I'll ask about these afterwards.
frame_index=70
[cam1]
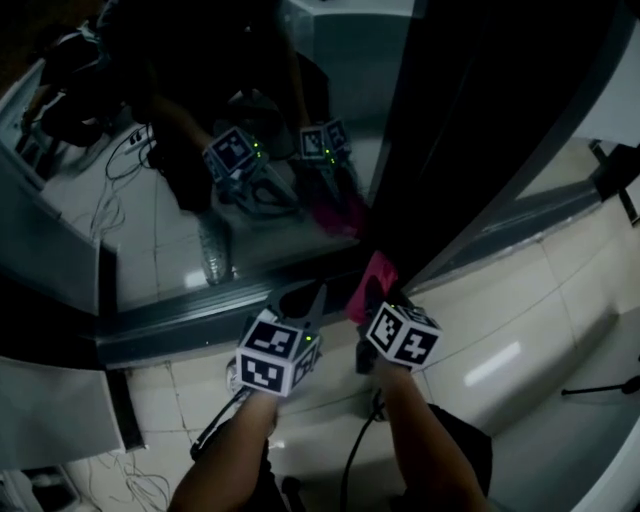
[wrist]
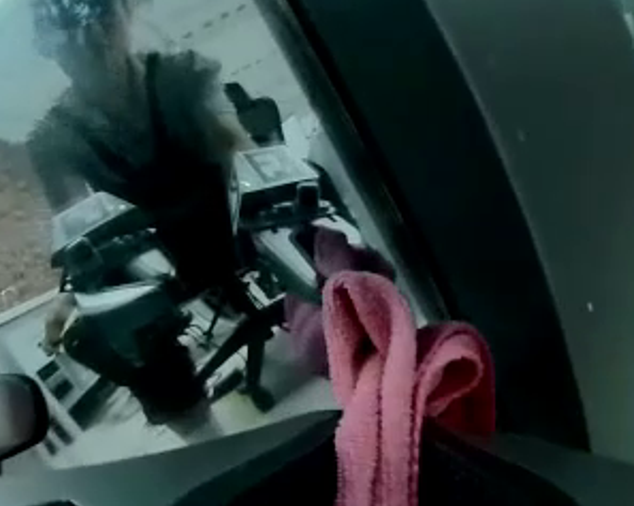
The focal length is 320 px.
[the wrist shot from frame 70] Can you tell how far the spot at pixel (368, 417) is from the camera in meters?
0.085 meters.
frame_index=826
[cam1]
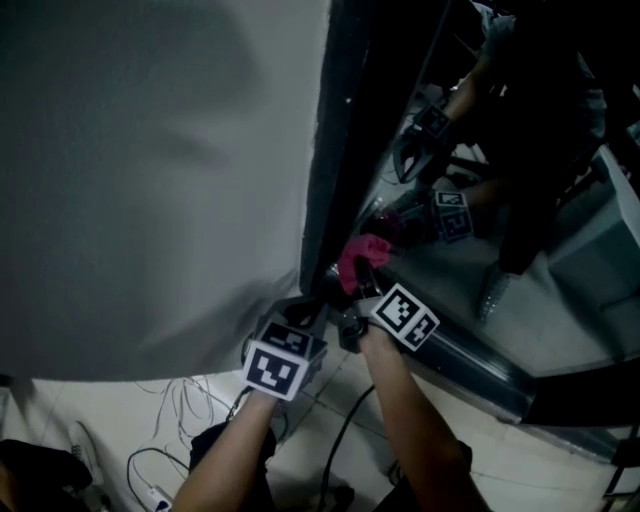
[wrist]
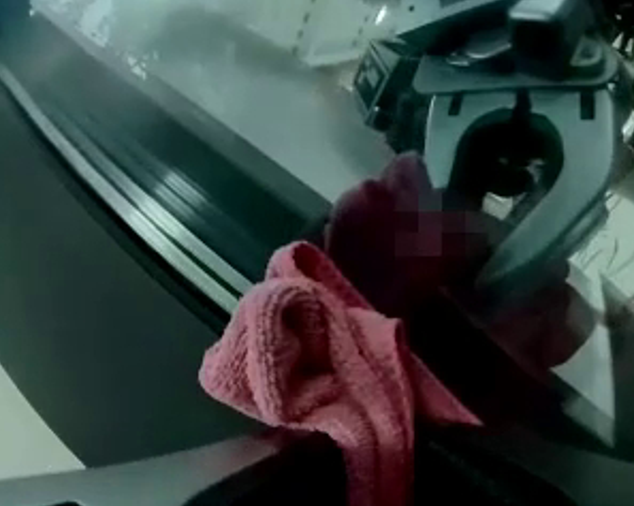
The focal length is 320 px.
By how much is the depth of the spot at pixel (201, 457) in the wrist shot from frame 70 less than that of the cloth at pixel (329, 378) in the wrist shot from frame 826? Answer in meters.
0.029 meters.
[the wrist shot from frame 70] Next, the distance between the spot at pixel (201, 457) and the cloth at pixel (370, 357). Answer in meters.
0.057 meters.
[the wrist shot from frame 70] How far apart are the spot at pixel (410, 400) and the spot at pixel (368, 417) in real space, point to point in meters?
0.013 meters.
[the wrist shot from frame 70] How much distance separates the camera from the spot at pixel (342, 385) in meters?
0.104 meters.
